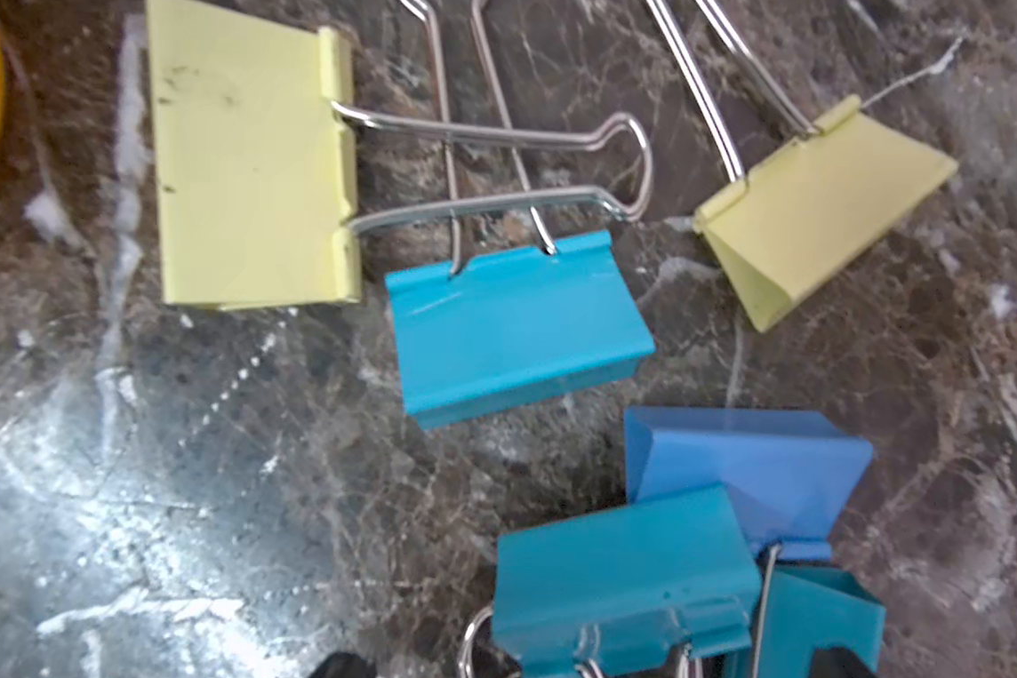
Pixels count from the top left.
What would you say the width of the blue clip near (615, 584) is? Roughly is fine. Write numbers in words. three centimetres
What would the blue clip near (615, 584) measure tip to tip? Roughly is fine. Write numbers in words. five centimetres
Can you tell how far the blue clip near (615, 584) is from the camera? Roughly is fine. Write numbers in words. eleven centimetres
